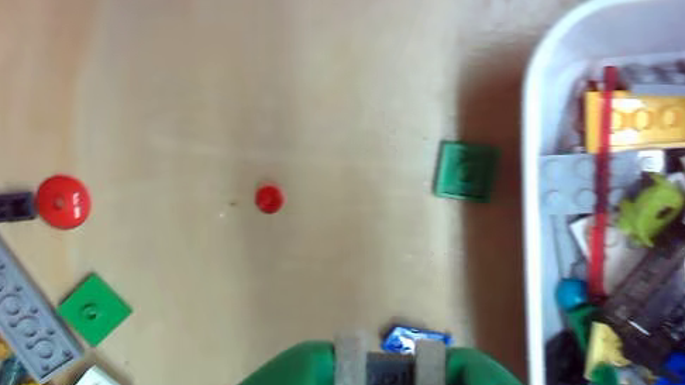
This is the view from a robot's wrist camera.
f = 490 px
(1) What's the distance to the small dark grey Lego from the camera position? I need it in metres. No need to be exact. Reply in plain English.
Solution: 0.11 m from the camera.
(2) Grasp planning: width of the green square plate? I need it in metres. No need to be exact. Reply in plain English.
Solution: Close to 0.02 m.
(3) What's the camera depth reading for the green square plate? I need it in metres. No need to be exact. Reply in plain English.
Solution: Roughly 0.15 m.
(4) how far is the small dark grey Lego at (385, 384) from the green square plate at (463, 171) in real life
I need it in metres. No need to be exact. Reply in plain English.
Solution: Estimated: 0.07 m.
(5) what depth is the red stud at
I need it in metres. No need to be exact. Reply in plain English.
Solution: Maybe 0.16 m.
